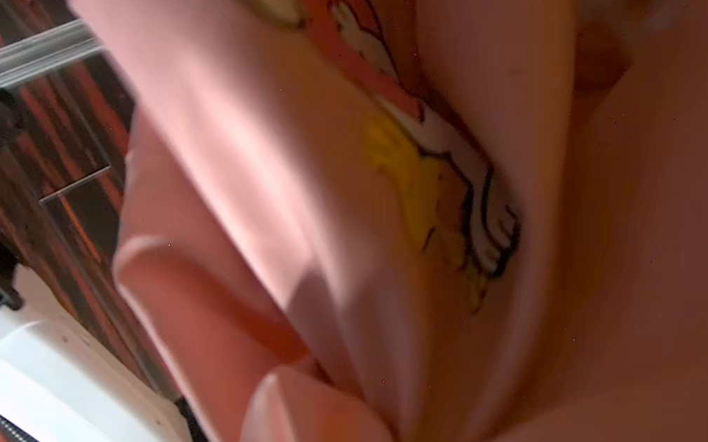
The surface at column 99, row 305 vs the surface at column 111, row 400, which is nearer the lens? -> surface at column 111, row 400
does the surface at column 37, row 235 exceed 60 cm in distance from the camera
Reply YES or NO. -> YES
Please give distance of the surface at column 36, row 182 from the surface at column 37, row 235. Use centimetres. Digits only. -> 7.9
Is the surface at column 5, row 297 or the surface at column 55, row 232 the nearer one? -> surface at column 5, row 297
